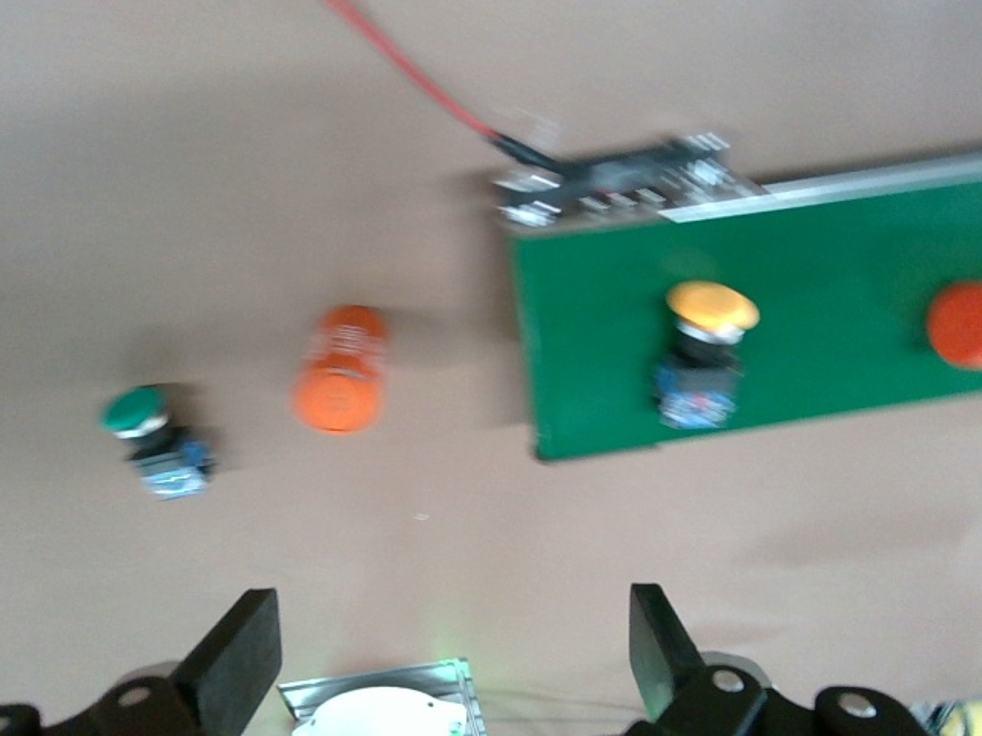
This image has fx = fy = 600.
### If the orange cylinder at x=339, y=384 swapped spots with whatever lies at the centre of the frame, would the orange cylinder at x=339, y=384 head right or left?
right

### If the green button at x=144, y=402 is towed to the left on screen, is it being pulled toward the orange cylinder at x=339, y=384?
no

